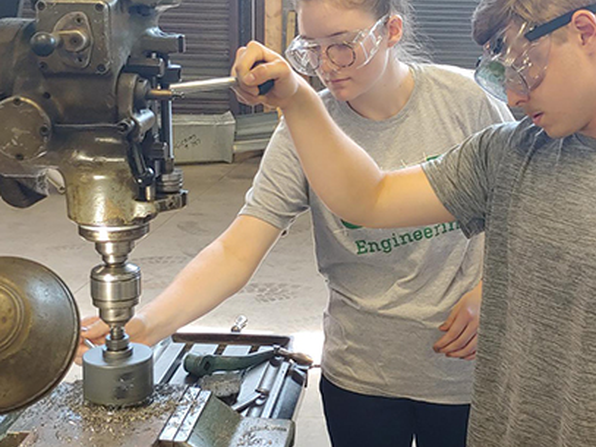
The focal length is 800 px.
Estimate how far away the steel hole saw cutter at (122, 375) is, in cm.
94.1
